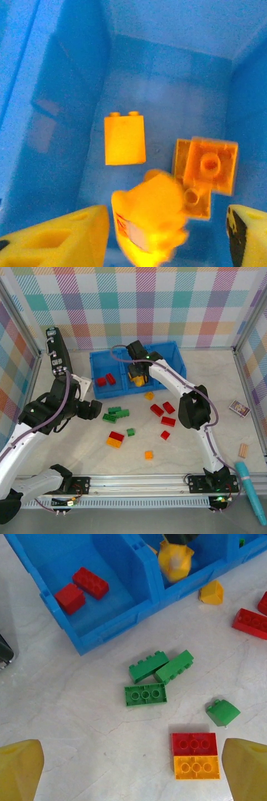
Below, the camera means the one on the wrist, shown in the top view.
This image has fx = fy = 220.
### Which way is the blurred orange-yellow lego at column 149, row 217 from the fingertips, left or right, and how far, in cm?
0.9 cm left

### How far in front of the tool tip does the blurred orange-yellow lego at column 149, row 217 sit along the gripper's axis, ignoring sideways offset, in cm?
1.9 cm

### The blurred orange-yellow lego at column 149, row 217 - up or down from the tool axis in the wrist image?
down

